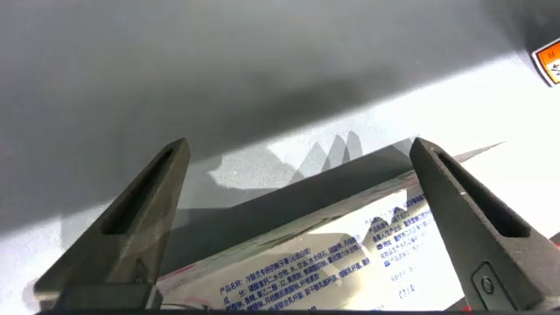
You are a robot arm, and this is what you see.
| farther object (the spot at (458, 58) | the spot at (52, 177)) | spot at (458, 58) |
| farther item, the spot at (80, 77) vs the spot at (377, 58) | spot at (377, 58) |
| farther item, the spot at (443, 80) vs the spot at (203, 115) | spot at (443, 80) |
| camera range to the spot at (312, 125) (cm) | 16.4 |
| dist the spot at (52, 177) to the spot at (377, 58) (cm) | 18.6 |
